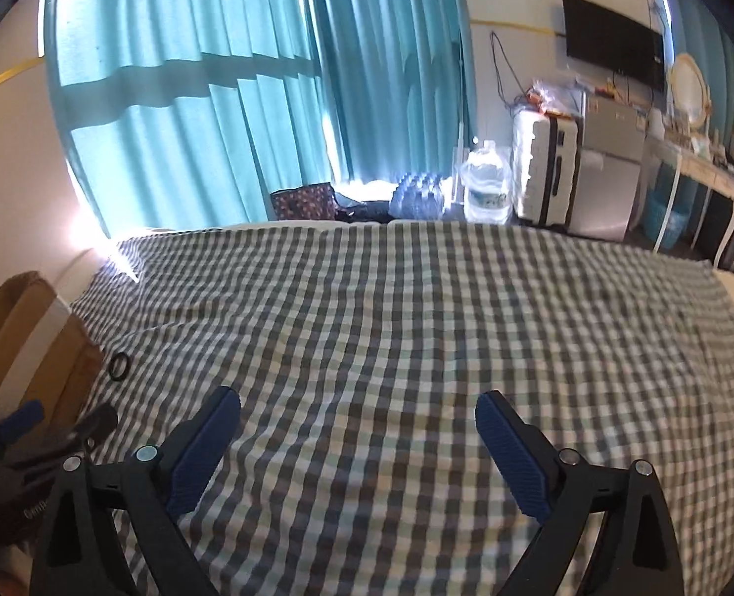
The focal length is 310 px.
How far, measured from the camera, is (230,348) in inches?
10.39

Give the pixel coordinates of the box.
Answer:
(23, 349)

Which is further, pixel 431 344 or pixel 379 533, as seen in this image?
pixel 431 344

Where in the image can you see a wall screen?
[612, 42]

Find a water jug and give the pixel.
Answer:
(485,183)

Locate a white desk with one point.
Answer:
(696, 171)

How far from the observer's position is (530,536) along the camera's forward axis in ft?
0.394

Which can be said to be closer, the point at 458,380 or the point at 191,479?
the point at 191,479

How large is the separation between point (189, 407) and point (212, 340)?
0.075 m

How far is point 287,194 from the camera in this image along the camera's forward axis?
1.466m

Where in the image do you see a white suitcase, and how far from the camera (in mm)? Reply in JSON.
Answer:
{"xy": [547, 166], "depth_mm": 1154}

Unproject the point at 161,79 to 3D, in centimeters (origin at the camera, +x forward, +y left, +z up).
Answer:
(60.1, 63.7, 69.5)

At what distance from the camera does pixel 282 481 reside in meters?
0.173

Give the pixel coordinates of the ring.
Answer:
(119, 366)

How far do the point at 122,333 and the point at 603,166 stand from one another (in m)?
1.779

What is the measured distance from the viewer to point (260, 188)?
4.050 ft

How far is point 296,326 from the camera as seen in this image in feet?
0.912

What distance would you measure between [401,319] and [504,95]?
1712 mm

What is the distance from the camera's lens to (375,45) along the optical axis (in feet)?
4.369

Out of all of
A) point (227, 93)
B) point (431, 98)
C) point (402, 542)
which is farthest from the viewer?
point (431, 98)

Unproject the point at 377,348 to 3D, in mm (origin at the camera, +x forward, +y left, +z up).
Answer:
(248, -8, -41)

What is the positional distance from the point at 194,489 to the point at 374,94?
6.474 feet

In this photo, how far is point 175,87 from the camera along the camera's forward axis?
660mm
